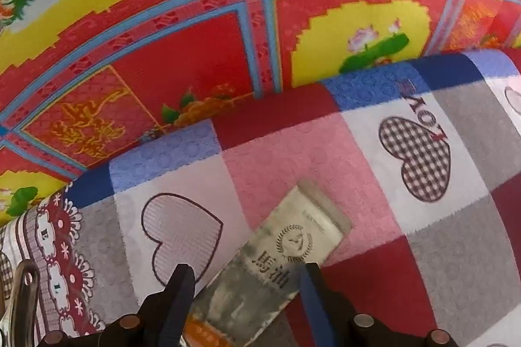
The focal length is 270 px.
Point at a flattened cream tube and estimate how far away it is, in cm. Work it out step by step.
Position in the image: (269, 279)
Edges: (234, 256), (288, 303)
Size in pixels = √((288 − 234)² + (303 − 256)²) = 72 px
Real size ≈ 3.4 cm
Distance from the camera = focal length × real size / size in pixels = 270 × 3.4 / 72 = 12.8 cm
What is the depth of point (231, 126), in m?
0.159
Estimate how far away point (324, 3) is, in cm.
11.1
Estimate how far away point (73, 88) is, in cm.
10.9
